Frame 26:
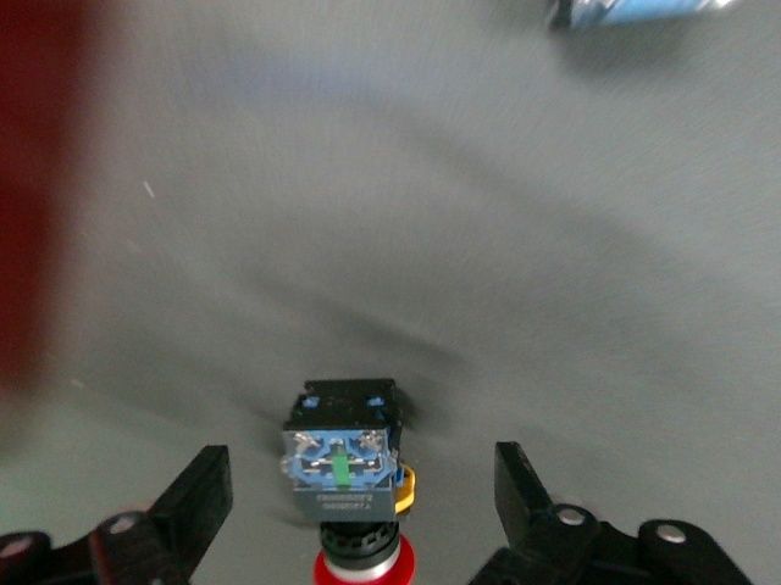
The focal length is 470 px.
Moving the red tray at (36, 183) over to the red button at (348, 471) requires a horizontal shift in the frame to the right.
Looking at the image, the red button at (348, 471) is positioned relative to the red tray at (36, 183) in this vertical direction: down.
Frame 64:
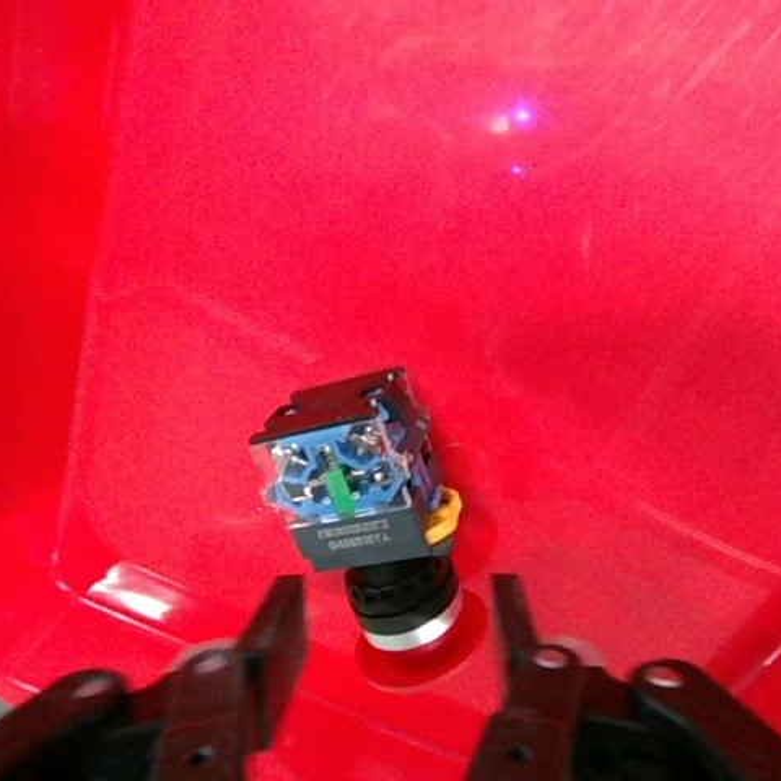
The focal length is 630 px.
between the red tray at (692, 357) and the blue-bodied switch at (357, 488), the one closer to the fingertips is the blue-bodied switch.
